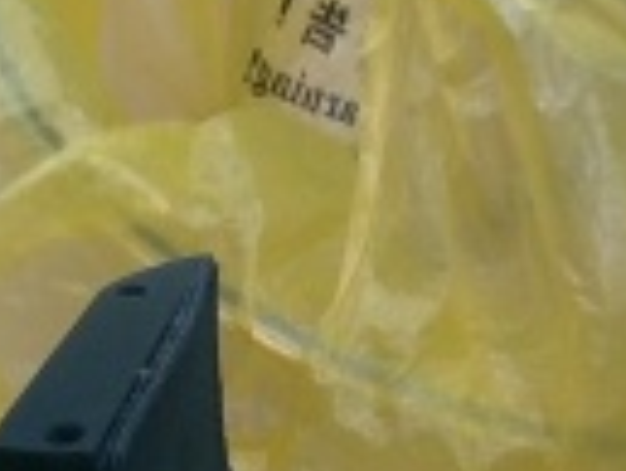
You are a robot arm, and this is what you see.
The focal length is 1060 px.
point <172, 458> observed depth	9 cm
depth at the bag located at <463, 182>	15 cm
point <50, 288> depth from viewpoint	16 cm
